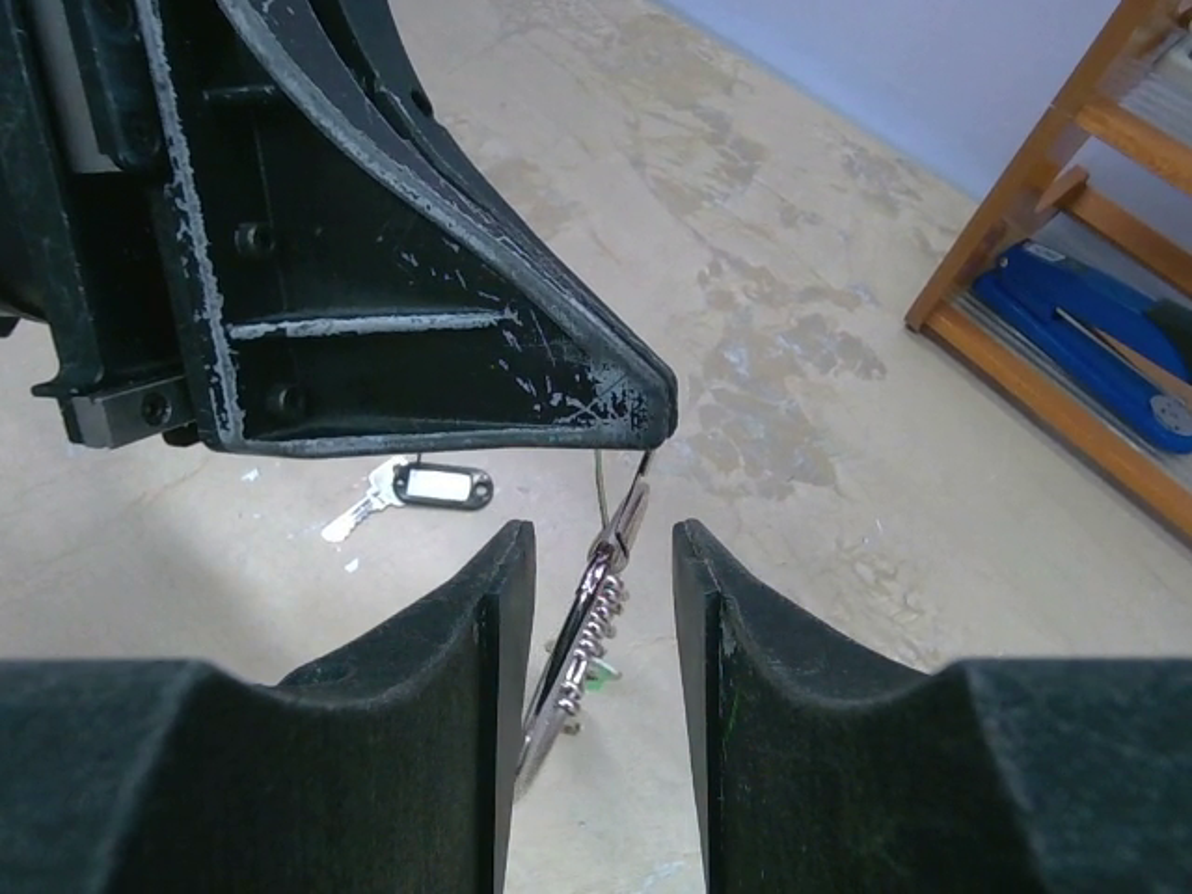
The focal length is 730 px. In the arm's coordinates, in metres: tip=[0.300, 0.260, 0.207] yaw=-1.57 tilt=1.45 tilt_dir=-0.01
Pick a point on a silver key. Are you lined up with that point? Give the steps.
Silver key: at (379, 498)
Where the gripper would land, going straight down: (562, 728)
Error right in the picture ~ -0.093 m
Error up in the picture ~ 0.105 m
Picture right, in the arm's axes = (cos(yaw), sin(yaw)) = (cos(-1.57), sin(-1.57)) = (0.001, -1.000)
Picture up, in the arm's axes = (-sin(yaw), cos(yaw)) = (1.000, 0.001)
Move = error right * picture right + error up * picture up = -0.093 * (0.001, -1.000) + 0.105 * (1.000, 0.001) = (0.105, 0.093) m
Goal = tip + move = (0.300, 0.260) + (0.105, 0.093) = (0.405, 0.353) m
Length of the move = sqrt(0.105**2 + 0.093**2) = 0.140 m
Lined up (within 0.02 m)? 0.140 >= 0.02, so no
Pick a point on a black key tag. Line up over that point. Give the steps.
Black key tag: at (419, 483)
Where the gripper would land, going straight down: (562, 728)
Error right in the picture ~ -0.074 m
Error up in the picture ~ 0.113 m
Picture right, in the arm's axes = (cos(yaw), sin(yaw)) = (cos(-1.57), sin(-1.57)) = (0.001, -1.000)
Picture up, in the arm's axes = (-sin(yaw), cos(yaw)) = (1.000, 0.001)
Move = error right * picture right + error up * picture up = -0.074 * (0.001, -1.000) + 0.113 * (1.000, 0.001) = (0.113, 0.074) m
Goal = tip + move = (0.300, 0.260) + (0.113, 0.074) = (0.413, 0.334) m
Length of the move = sqrt(0.113**2 + 0.074**2) = 0.135 m
Lined up before moving (within 0.02 m)? 0.135 >= 0.02, so no
